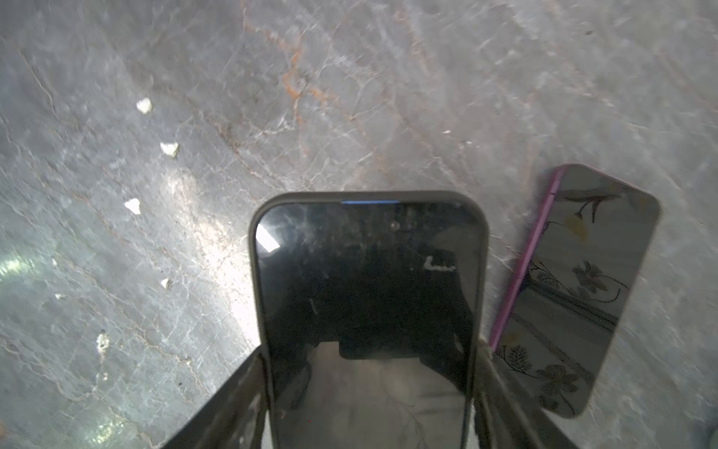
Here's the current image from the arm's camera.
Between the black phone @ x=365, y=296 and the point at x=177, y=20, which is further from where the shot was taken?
the point at x=177, y=20

